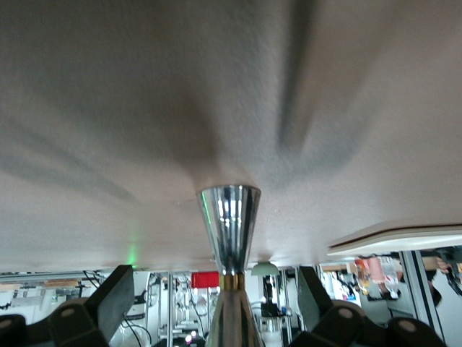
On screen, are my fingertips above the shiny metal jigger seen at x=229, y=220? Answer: No.
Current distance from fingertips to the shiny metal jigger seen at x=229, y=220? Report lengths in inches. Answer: About 1.5 in from the shiny metal jigger seen at x=229, y=220.
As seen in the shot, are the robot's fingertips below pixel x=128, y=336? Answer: No.
